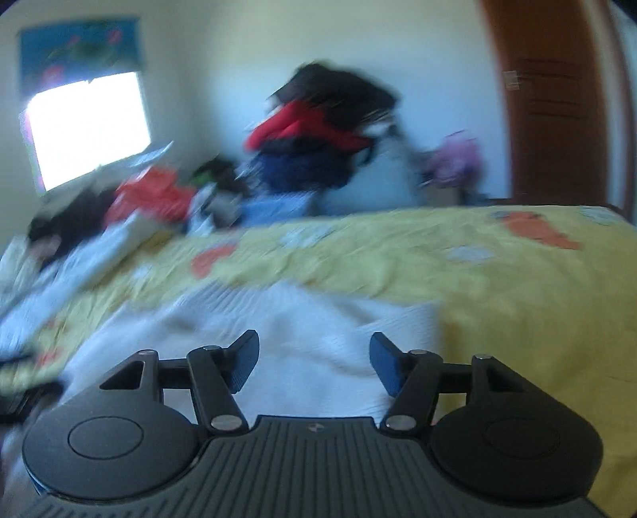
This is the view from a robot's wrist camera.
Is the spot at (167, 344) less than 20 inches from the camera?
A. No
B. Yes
B.
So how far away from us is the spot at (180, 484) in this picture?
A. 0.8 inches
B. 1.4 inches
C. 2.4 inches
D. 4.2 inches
B.
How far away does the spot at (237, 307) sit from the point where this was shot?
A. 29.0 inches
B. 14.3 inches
B.
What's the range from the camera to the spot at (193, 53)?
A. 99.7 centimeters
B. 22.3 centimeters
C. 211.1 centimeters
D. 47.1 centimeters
C.
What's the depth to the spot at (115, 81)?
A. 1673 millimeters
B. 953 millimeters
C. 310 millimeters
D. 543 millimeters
A.
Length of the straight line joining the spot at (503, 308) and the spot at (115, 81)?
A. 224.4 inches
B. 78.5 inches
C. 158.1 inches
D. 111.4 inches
D.
